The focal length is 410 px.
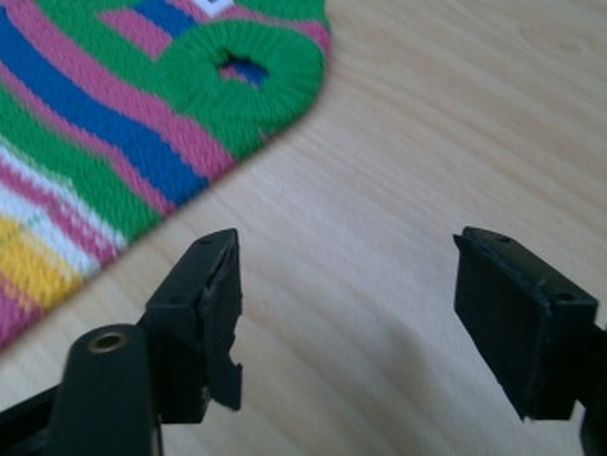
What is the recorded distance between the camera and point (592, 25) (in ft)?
0.628

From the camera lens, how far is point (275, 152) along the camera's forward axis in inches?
6.40

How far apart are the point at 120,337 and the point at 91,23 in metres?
0.192

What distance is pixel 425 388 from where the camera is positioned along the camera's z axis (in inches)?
4.80

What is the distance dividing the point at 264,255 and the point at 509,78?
0.133 m

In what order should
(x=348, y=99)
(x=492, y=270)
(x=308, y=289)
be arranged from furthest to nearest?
1. (x=348, y=99)
2. (x=308, y=289)
3. (x=492, y=270)

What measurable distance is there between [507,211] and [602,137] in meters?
0.057

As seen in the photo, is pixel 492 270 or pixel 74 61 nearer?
pixel 492 270

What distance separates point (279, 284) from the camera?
0.448 feet

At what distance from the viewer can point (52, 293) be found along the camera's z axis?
139mm

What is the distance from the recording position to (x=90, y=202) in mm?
153

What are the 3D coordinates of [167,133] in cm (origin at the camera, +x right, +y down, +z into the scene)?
(-5.4, -3.8, 16.7)

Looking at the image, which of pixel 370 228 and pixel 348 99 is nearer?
pixel 370 228

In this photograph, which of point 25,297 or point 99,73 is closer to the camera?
point 25,297

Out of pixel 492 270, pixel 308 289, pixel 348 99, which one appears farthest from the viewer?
pixel 348 99

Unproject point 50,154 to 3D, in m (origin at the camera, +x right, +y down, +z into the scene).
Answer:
(-0.099, -0.029, 0.164)

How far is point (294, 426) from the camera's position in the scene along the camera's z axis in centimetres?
11.9

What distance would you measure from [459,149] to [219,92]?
10.3 centimetres

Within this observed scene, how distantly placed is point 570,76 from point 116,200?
195 mm

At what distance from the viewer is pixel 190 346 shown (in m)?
0.068

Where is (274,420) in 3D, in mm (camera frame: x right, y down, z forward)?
(-8, 56, 120)

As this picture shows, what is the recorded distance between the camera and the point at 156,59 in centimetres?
18.8

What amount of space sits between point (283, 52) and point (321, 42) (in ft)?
0.062
